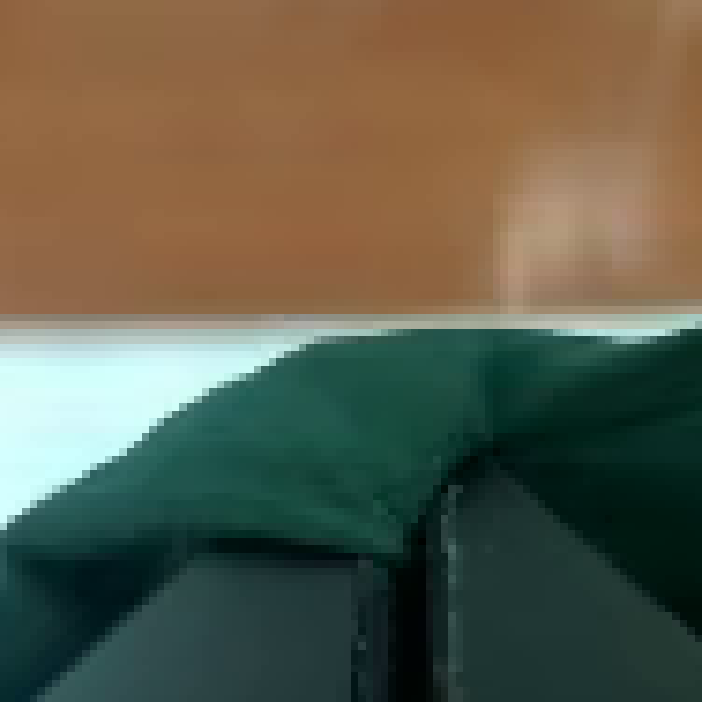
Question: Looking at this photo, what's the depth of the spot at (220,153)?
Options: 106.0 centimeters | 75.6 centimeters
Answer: 106.0 centimeters

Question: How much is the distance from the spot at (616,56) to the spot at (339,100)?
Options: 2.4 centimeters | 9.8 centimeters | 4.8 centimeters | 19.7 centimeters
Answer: 19.7 centimeters

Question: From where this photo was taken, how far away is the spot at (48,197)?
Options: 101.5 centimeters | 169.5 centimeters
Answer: 101.5 centimeters

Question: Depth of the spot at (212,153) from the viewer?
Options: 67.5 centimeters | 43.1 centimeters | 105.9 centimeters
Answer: 105.9 centimeters

